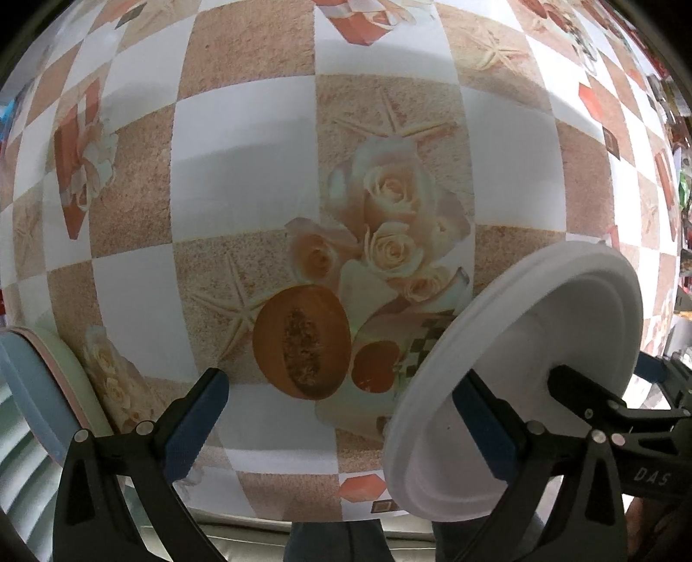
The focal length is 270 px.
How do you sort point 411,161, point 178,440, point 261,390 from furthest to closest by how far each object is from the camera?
1. point 261,390
2. point 411,161
3. point 178,440

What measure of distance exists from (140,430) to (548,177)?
190 millimetres

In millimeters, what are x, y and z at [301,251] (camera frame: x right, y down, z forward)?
(-14, -16, 95)

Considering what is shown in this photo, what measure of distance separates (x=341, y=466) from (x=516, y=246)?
14.3cm

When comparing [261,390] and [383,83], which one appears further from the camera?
[261,390]

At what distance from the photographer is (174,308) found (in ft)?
0.325

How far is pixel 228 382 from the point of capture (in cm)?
11.0

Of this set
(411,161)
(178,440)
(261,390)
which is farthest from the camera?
(261,390)

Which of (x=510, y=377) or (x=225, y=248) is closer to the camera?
(x=225, y=248)

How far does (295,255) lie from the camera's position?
3.75 inches

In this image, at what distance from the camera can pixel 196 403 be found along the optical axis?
3.26 inches

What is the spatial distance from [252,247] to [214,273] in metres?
0.019

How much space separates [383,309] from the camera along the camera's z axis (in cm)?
10.2

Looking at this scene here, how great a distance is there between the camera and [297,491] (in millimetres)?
135

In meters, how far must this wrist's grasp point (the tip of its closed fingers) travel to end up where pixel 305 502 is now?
0.109

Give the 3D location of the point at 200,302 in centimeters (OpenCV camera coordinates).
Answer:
(-5.7, 0.3, 9.9)

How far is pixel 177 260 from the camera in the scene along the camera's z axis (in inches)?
3.67

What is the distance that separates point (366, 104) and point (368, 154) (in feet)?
0.069

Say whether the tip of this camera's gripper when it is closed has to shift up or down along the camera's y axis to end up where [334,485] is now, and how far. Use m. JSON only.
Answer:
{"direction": "down", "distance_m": 0.083}

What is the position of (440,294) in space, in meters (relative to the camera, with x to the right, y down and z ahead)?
(0.039, 0.000, 0.100)

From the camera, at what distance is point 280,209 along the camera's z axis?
9.0 centimetres

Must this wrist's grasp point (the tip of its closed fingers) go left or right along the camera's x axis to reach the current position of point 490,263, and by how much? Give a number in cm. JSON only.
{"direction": "right", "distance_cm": 6.2}

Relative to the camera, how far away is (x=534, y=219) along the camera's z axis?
9.2 cm

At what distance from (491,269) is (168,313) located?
14.0cm

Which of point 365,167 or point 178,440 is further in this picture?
point 365,167

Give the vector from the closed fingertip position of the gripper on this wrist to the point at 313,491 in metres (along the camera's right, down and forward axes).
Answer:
(-0.017, 0.090, 0.004)

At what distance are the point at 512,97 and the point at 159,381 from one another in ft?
0.716
